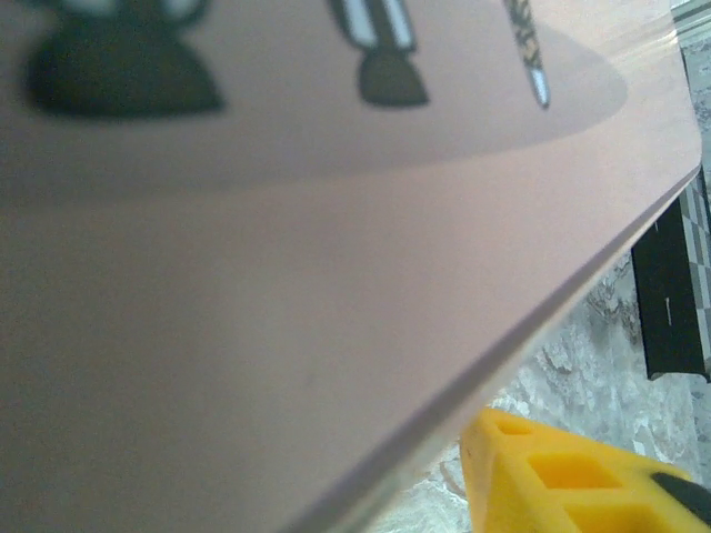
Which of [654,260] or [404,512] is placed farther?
[654,260]

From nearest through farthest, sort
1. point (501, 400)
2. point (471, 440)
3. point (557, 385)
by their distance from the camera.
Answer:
1. point (471, 440)
2. point (501, 400)
3. point (557, 385)

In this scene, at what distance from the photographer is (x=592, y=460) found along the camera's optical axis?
0.222 feet

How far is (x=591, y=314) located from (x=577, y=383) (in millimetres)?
57

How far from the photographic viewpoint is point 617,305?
33.6 centimetres

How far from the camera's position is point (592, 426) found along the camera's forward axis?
0.267 m

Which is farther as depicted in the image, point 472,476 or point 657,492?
point 472,476

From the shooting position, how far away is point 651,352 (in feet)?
1.211

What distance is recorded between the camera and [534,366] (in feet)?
0.727

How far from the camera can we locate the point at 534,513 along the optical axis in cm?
5.5

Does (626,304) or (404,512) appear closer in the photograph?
(404,512)

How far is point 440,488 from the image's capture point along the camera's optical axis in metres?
0.156

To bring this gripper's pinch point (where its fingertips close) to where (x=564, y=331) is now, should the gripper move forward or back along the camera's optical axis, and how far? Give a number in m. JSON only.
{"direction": "forward", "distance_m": 0.162}

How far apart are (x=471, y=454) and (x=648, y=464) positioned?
0.029 metres

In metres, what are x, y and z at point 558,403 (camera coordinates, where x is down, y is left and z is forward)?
(0.074, -0.107, 0.236)

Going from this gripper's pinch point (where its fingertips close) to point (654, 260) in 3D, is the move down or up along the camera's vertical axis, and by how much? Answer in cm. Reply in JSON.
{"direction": "up", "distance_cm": 4.1}

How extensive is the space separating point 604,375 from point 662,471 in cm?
26.4

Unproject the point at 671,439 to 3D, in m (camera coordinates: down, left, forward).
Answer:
(0.161, -0.291, 0.403)

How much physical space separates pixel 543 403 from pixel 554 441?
16.8 centimetres

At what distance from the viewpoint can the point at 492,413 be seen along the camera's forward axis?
8.4 cm

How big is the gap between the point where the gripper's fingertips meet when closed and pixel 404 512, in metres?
0.068

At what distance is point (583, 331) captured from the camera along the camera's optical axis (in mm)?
278

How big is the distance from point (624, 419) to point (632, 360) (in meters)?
0.055

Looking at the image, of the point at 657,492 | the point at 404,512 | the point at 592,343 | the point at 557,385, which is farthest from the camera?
the point at 592,343

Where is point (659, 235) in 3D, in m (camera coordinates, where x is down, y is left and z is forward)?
(-0.027, -0.255, 0.368)

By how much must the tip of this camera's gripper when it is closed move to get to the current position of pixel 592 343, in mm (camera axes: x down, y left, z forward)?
(16, -152, 193)

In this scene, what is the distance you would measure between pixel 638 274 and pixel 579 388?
0.178 m
